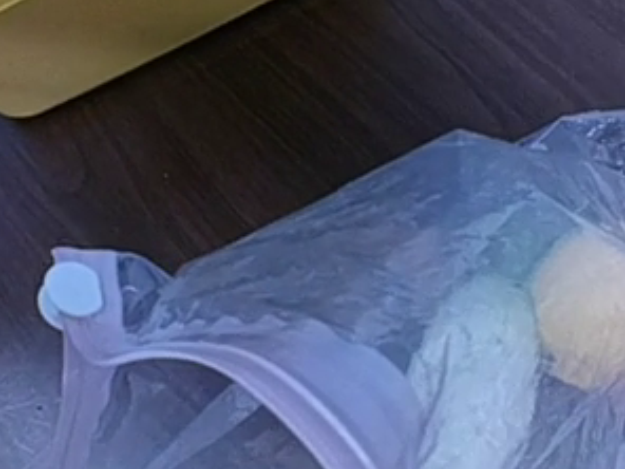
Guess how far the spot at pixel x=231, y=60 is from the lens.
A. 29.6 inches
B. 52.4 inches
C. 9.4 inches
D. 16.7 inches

D.

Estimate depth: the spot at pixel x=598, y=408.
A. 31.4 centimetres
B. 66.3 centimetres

A.

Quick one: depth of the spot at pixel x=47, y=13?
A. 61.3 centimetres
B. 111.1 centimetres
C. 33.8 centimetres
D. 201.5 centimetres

C.

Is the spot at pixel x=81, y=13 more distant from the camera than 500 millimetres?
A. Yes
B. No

B.

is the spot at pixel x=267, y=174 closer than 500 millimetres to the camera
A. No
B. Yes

B.

